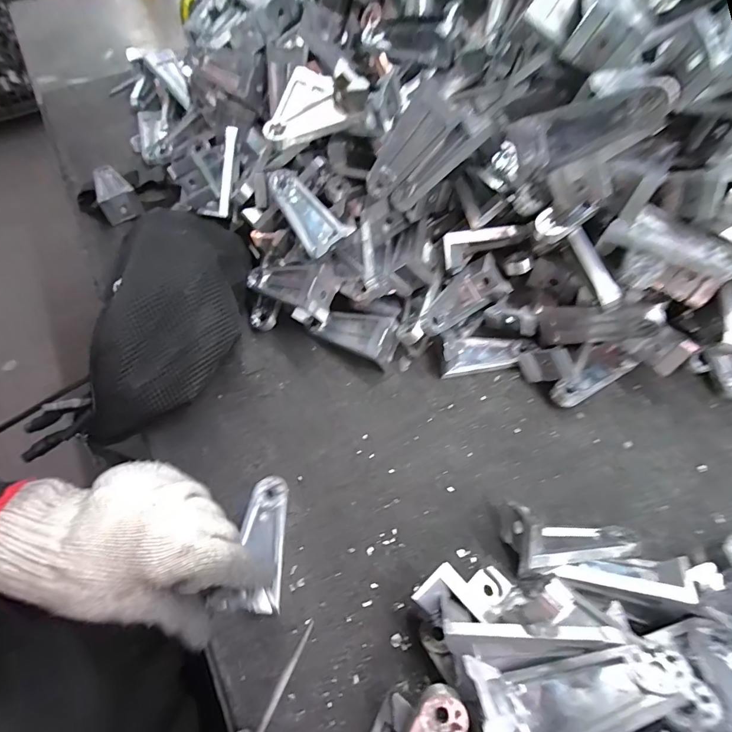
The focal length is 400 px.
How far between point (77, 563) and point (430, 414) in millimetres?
277

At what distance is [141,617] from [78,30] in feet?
3.560

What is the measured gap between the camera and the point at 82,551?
0.206 meters

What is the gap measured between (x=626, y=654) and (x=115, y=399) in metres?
0.375

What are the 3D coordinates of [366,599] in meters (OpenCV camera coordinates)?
(0.000, 0.169, 0.282)

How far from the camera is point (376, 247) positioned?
0.422 metres

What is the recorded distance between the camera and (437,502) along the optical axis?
32.4cm

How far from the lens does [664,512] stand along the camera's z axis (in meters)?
0.326

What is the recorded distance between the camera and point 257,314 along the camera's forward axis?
41.5 cm

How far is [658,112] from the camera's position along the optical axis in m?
0.286

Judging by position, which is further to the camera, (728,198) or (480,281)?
(480,281)

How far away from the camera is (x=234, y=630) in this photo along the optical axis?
268 millimetres

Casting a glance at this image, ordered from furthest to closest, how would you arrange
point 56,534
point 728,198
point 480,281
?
1. point 480,281
2. point 728,198
3. point 56,534

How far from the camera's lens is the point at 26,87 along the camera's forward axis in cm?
185.1

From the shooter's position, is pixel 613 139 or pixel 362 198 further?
pixel 362 198

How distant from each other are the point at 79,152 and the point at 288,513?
24.22 inches

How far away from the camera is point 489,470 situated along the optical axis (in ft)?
1.119

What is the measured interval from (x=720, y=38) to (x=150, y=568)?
485mm

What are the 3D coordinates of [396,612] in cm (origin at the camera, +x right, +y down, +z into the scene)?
(2.1, 17.5, 27.8)

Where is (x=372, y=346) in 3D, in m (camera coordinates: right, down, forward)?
(0.005, -0.017, 0.372)

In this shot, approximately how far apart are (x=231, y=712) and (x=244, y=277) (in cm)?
34.9

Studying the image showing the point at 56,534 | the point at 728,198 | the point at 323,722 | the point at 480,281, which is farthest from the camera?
the point at 480,281

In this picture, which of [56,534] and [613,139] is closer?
[56,534]
